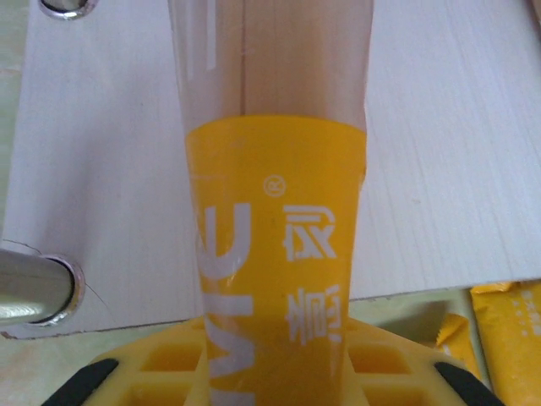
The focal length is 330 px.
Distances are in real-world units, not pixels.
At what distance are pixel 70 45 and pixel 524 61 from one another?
0.26 metres

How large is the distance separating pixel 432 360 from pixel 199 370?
4.6cm

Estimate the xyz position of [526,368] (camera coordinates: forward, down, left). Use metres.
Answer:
(0.186, 0.094, -0.145)

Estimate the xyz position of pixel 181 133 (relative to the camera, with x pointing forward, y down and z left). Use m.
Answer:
(0.166, -0.035, 0.045)

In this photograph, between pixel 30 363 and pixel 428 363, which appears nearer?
pixel 428 363

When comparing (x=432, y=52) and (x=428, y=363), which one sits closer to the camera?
(x=428, y=363)

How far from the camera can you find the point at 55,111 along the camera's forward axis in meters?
0.17

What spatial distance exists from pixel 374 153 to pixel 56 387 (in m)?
0.22

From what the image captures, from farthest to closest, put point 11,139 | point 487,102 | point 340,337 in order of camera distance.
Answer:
point 11,139, point 487,102, point 340,337

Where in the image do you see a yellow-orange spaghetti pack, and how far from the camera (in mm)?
(279, 254), 53 mm

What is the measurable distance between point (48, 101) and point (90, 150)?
3.7 cm

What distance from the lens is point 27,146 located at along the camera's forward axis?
6.26 inches

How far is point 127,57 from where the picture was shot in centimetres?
17.6

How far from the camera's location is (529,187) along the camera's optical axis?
17.1cm

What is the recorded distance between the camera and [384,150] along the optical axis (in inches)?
6.74

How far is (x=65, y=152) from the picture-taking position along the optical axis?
0.16 metres

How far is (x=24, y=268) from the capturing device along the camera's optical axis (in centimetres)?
11.6

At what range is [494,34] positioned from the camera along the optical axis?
0.20 meters
